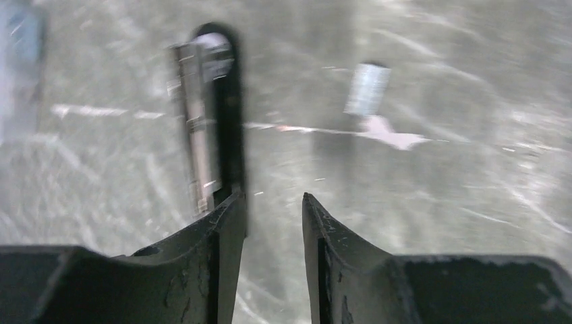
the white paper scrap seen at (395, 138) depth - 16 centimetres.
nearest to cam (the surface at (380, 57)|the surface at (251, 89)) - The surface at (380, 57).
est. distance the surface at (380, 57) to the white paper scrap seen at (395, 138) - 4 centimetres.
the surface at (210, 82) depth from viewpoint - 18 centimetres.
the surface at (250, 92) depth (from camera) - 19 centimetres.
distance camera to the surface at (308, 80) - 17 centimetres.
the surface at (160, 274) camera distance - 5 centimetres.
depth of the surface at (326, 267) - 7 centimetres.
